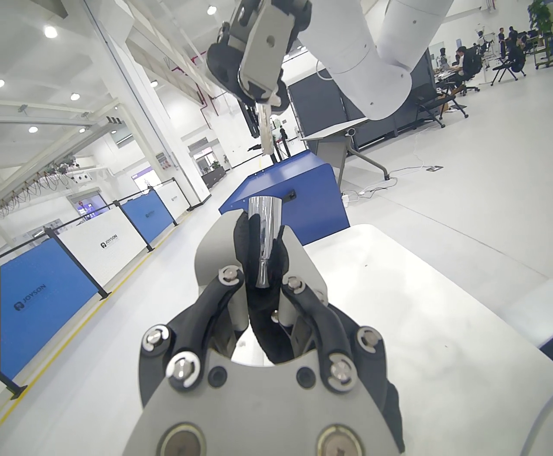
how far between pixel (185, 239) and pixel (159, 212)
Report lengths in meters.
1.70 m
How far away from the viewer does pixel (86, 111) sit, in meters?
4.72 m
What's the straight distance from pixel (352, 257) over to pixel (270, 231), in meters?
0.48 m
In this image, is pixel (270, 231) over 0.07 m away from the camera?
yes
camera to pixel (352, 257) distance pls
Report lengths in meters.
0.54 m
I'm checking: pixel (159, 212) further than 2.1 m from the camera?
yes
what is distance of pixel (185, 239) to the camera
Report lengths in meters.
3.95 m
